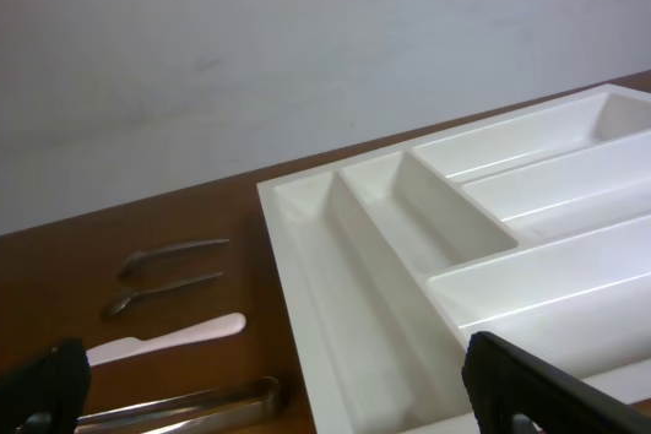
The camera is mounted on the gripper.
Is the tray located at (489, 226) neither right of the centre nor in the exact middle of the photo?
no

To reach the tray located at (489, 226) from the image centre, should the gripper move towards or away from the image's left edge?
away from

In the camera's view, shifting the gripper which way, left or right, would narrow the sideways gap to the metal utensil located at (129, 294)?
left

